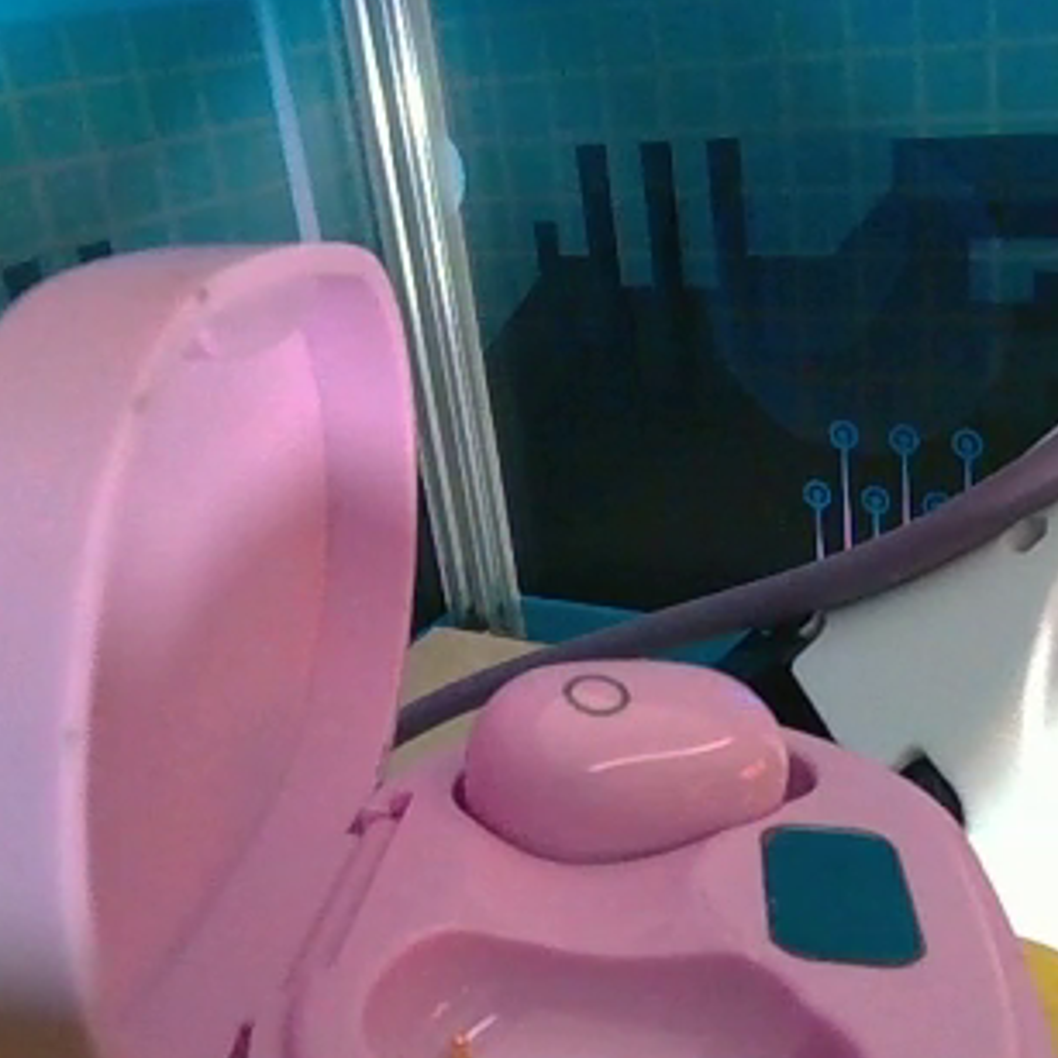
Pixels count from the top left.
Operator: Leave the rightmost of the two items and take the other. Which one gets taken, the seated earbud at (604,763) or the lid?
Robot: the lid
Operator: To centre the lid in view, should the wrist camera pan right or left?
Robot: left
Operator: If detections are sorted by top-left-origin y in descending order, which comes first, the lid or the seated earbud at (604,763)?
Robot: the seated earbud
